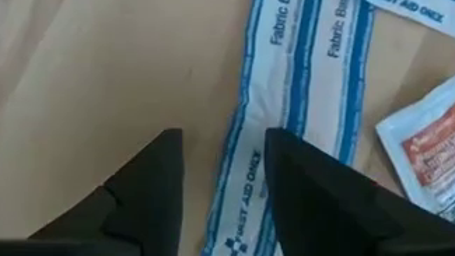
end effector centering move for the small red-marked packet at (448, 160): Right by 6.2 centimeters, down by 0.9 centimeters
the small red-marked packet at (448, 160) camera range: 12.3 centimeters
